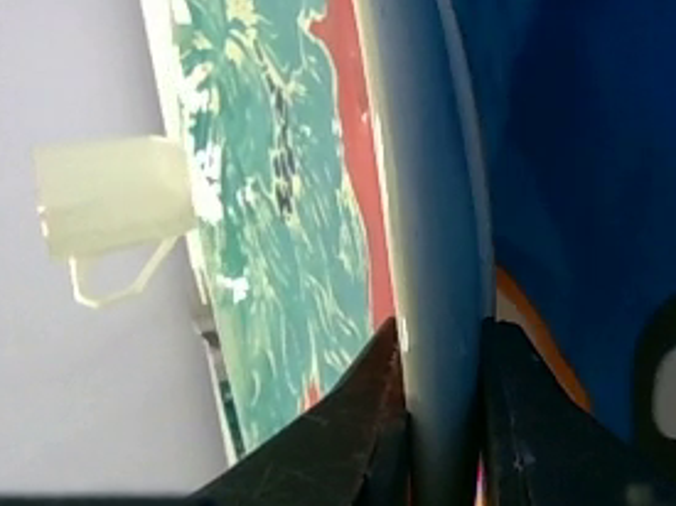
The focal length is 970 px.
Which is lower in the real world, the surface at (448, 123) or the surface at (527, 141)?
The surface at (527, 141)

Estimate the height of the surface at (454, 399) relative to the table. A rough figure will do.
About 2 inches

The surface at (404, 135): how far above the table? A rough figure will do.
About 2 inches

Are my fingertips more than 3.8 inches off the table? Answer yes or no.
No

